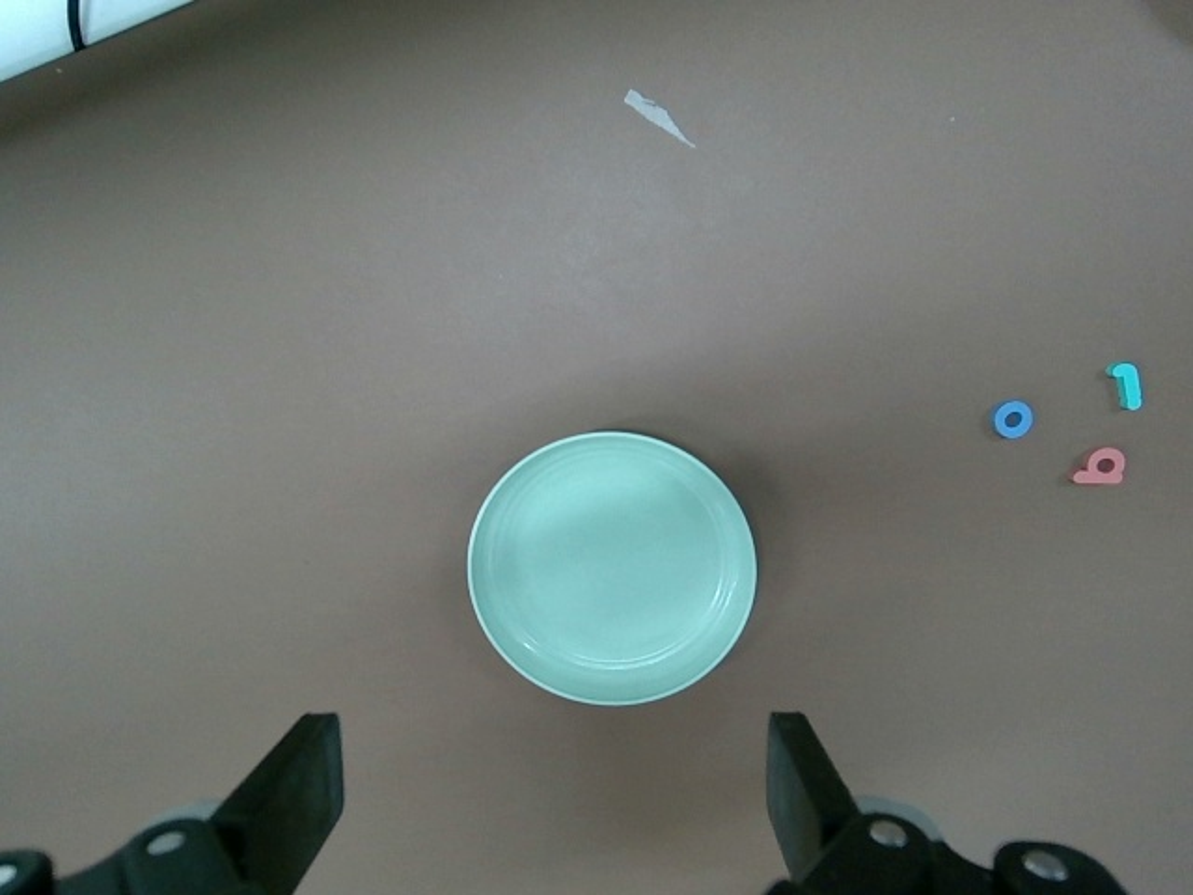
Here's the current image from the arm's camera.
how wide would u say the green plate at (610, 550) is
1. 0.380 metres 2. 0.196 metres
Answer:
2
